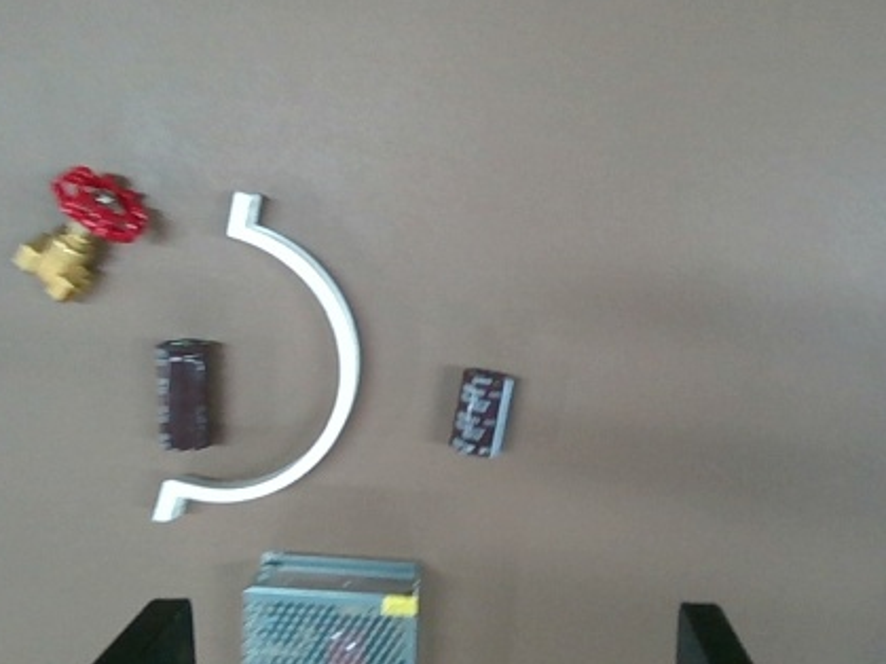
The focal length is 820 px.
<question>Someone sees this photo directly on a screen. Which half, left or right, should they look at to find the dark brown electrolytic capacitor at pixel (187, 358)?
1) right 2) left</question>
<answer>2</answer>
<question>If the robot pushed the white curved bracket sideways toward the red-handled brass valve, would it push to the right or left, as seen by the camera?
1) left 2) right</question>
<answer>1</answer>
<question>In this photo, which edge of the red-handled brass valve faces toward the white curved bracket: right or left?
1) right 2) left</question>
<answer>1</answer>
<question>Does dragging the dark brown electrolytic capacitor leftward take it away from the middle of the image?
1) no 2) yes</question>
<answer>2</answer>
